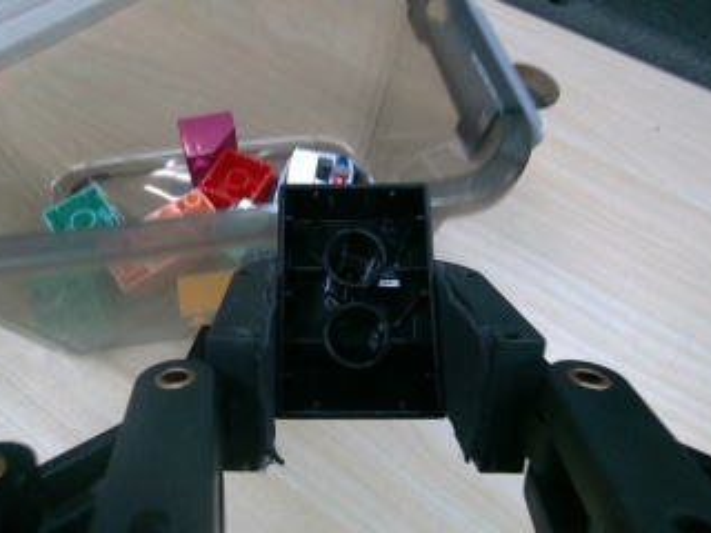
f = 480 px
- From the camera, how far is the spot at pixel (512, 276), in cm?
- 29.6 cm.
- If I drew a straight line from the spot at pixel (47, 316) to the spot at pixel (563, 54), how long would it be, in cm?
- 40.8 cm.
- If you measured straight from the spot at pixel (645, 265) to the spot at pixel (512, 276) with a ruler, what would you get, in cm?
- 8.7 cm.
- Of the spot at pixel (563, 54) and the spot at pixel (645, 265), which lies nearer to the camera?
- The spot at pixel (645, 265).
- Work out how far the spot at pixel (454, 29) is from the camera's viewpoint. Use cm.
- 20.0 cm.
